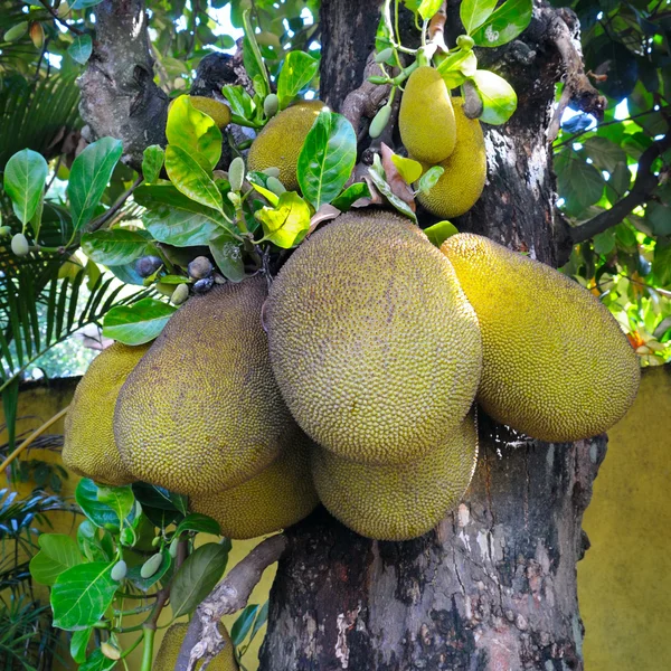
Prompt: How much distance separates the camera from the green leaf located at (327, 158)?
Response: 161 cm

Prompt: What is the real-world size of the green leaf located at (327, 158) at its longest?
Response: 14 cm

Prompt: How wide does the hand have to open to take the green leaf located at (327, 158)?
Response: 8 cm

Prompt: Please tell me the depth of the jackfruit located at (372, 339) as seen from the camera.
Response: 139 cm

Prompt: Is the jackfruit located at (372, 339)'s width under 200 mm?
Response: no

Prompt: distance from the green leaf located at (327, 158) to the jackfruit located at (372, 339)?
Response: 35 cm

